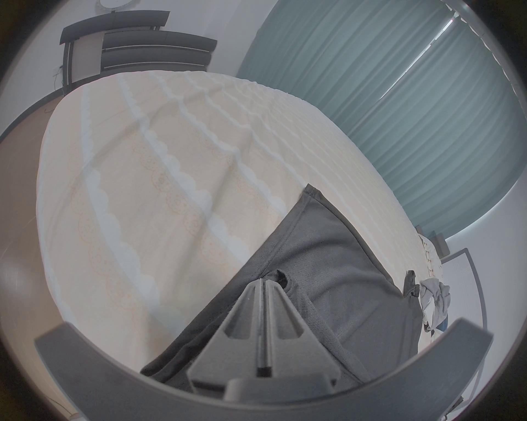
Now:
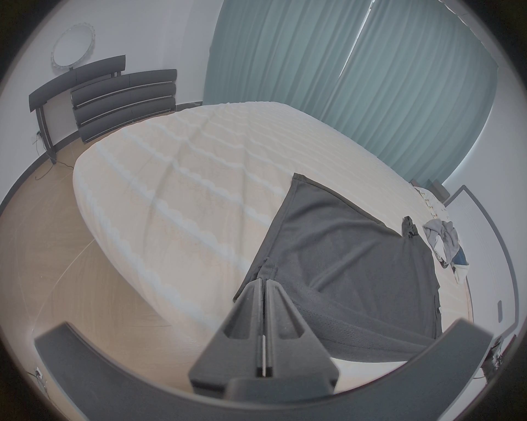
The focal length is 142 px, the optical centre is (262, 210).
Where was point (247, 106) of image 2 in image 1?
[275, 93]
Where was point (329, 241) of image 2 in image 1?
[326, 305]
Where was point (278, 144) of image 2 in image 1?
[297, 141]
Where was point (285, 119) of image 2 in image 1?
[312, 120]
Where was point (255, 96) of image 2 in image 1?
[287, 92]
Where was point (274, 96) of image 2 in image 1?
[307, 97]
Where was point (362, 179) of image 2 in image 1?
[379, 214]
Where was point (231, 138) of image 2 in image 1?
[240, 115]
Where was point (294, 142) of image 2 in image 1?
[316, 146]
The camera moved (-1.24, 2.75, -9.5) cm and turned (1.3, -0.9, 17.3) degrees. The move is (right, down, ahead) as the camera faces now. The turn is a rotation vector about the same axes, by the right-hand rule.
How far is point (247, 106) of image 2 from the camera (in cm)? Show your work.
Match in image 1: (275, 93)
Lens distortion: too large to triangulate
Estimated depth ≈ 63.3 cm
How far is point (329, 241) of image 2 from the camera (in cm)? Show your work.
Match in image 1: (326, 305)
Lens distortion: too large to triangulate
Estimated depth ≈ 21.9 cm
